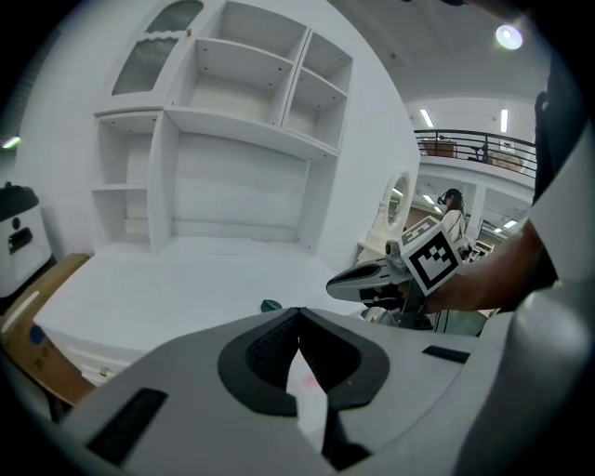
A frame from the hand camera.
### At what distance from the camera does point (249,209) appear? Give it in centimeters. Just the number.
72.3

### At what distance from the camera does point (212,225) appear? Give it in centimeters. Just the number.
65.0

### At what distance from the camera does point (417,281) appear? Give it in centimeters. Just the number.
13.2

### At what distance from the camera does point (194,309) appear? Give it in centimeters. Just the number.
26.9

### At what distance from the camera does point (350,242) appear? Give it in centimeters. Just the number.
122.0

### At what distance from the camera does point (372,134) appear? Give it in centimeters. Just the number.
91.5

